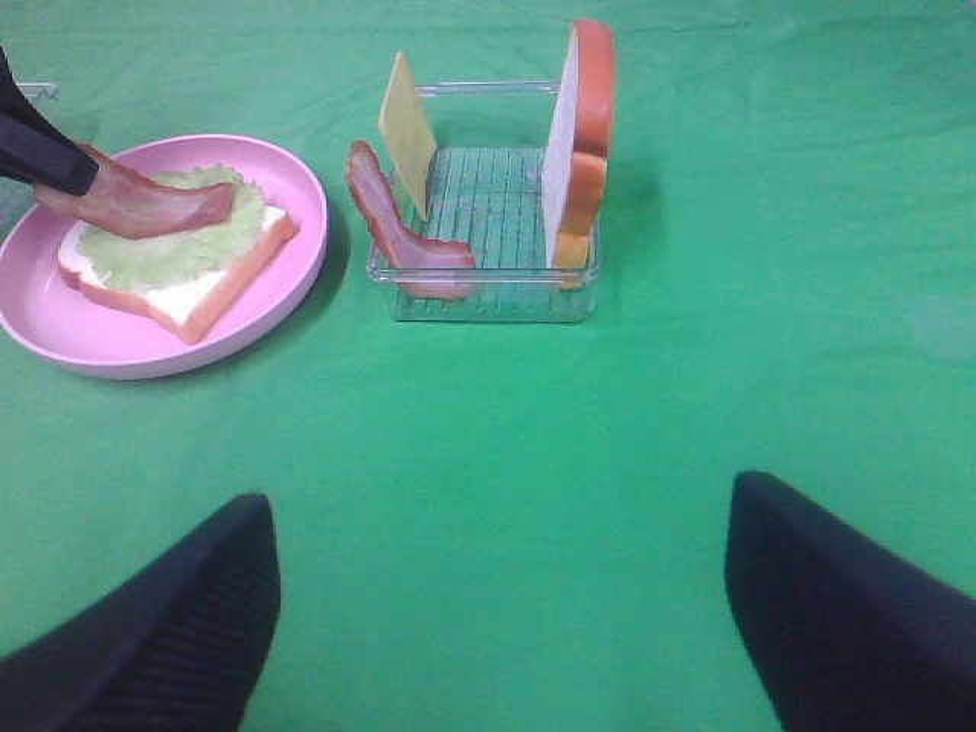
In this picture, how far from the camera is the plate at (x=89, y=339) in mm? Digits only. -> 464
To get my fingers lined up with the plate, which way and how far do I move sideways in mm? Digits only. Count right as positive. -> -238
